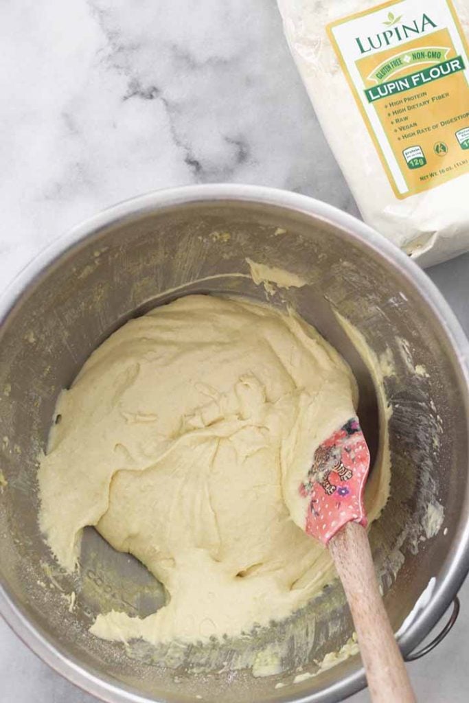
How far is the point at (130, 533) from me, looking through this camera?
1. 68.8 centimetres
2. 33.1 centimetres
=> 1.
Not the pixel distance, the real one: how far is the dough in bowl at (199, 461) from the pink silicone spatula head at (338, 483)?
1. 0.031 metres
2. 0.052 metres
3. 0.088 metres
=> 3.
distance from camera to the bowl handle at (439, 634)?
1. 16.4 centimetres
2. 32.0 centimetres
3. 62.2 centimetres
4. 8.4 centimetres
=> 3.
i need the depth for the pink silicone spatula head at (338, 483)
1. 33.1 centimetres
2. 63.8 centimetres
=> 2.
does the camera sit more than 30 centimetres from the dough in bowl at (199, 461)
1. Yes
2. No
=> 1.
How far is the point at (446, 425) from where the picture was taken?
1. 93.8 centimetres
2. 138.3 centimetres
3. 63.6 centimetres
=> 3.
